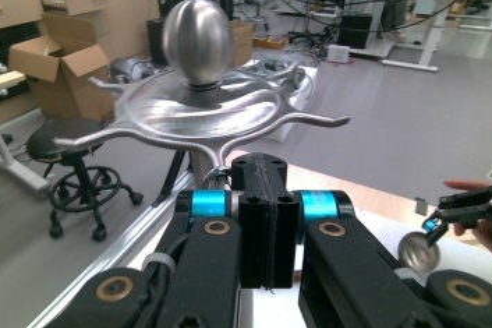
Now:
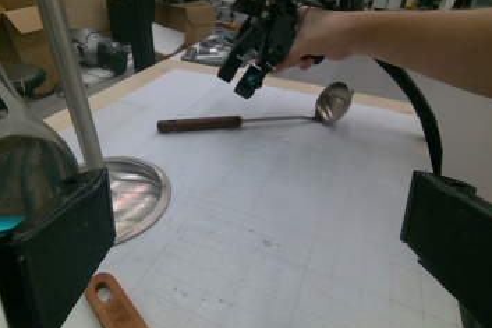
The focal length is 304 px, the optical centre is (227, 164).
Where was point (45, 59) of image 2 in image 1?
[96, 95]
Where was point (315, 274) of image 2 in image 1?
out of view
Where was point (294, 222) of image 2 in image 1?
out of view
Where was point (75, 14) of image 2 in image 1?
[119, 41]
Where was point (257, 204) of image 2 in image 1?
out of view
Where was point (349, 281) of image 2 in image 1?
out of view
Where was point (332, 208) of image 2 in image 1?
out of view
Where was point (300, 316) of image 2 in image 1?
out of view
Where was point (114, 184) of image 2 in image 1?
out of view
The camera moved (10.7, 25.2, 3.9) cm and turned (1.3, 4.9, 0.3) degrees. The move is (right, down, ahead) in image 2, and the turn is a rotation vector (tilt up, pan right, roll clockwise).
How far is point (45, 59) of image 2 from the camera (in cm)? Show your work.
In image 1: (96, 95)
Lens distortion: small
Corrected for the turn = (96, 95) rotated by (-1.3, -4.9, -0.3) degrees = (64, 100)
Parallax in y = 100 - 59 = 41 px
Pixels from centre = 100 - 164 = -64 px
Depth = (focal length * move down - pixels from centre * move ahead) / parallax = (304 * 25.2 - (-64) * 3.9) / 41 = (7660.8 - (-249.6)) / 41 = 7910.4 / 41 = 192.9 cm
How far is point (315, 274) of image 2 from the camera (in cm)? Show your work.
In image 1: out of view, so can't triangulate
Depth by eye ~ 26.7 cm
